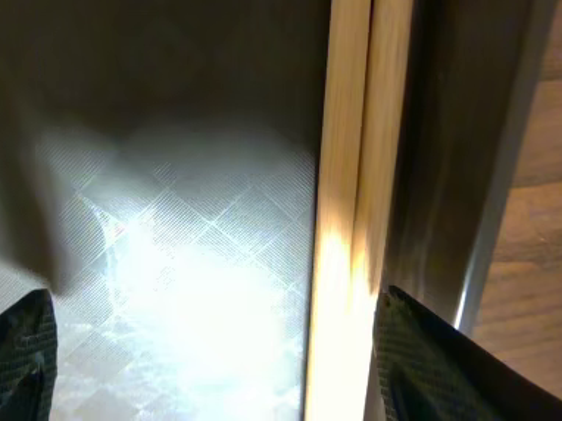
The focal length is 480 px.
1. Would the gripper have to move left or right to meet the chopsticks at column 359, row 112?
Confirmed: right.
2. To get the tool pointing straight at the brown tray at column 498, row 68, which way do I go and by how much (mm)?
Go 51 millimetres to the right and 49 millimetres up.
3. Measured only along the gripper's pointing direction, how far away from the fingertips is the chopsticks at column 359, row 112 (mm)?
Approximately 16 millimetres.
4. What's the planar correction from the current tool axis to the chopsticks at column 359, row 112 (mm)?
The alignment correction needed for the chopsticks at column 359, row 112 in the gripper's frame is 27 millimetres to the right and 40 millimetres up.
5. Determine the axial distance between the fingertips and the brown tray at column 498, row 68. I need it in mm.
14 millimetres.
